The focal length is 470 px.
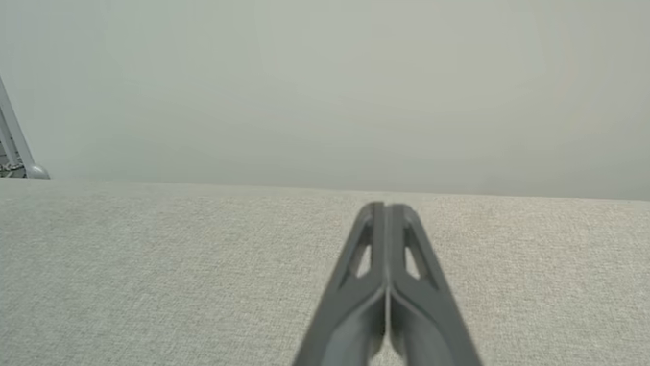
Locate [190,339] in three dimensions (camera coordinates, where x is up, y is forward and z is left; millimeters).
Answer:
(-99, 308, 84)

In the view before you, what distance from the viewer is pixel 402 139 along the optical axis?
66.3cm

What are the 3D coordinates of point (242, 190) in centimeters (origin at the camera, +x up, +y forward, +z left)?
(-0.8, 51.1, 8.6)

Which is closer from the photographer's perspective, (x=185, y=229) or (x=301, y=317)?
(x=301, y=317)

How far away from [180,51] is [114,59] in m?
0.118

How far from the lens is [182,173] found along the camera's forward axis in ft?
2.673

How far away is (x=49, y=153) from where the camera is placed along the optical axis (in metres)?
0.890

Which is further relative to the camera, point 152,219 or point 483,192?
point 483,192

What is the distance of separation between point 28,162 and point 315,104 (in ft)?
1.919

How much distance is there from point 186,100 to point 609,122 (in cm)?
60.1

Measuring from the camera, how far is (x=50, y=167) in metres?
0.907

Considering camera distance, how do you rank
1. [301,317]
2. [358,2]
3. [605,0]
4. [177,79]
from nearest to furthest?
[301,317] → [605,0] → [358,2] → [177,79]

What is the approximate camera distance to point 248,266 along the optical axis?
37.2cm

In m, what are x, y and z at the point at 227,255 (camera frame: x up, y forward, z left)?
(-0.058, 0.389, 0.077)

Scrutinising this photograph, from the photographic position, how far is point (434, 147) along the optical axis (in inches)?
25.76

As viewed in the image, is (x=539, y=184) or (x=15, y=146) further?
(x=15, y=146)

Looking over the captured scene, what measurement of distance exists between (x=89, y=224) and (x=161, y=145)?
36.3 centimetres

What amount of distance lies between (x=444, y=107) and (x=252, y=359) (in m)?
0.441

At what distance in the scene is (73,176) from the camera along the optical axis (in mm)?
899

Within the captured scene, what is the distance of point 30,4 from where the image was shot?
29.30 inches

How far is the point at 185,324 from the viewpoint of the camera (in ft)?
1.053

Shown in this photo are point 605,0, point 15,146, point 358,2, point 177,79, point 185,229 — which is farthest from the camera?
point 15,146

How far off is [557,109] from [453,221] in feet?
0.889
